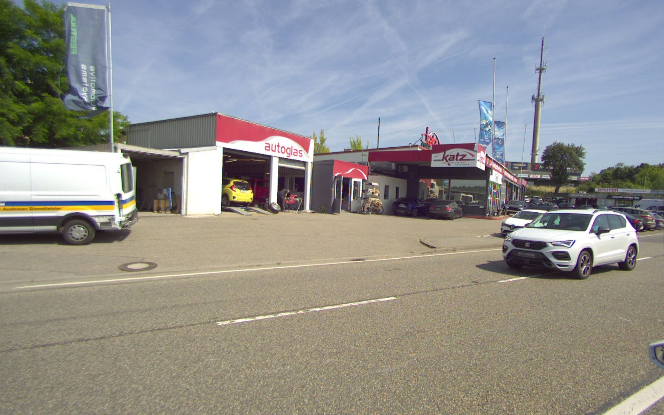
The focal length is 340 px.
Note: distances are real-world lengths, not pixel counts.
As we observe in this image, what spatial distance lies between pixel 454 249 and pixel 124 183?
426 inches

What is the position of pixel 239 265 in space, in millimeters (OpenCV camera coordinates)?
(-2345, 1321, 8420)

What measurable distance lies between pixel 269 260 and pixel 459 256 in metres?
5.80

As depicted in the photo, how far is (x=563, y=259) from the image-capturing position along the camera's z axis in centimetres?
842

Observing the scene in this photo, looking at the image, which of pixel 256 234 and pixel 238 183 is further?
pixel 238 183

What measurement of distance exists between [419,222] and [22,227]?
16922 mm

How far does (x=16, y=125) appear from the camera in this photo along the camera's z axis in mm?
17713

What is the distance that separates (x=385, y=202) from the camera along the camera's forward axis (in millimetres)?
27307

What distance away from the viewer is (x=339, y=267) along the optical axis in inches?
332

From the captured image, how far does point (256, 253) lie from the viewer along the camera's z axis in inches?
381

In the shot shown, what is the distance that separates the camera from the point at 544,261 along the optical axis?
9.94m

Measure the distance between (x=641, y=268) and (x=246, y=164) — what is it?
77.8 feet

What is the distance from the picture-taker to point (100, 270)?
24.0 ft

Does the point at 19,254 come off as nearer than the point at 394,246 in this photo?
Yes

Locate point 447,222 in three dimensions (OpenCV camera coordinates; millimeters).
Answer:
(7011, 749, 21132)

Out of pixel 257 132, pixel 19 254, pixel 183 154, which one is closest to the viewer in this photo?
pixel 19 254

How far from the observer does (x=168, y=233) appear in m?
11.1

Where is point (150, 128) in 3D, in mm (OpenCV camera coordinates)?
(-10699, -4570, 19817)

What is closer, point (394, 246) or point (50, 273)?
point (50, 273)

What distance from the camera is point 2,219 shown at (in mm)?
8729

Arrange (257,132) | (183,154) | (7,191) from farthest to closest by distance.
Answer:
(257,132) > (183,154) > (7,191)

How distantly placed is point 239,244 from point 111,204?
363cm

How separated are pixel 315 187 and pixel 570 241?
16708mm
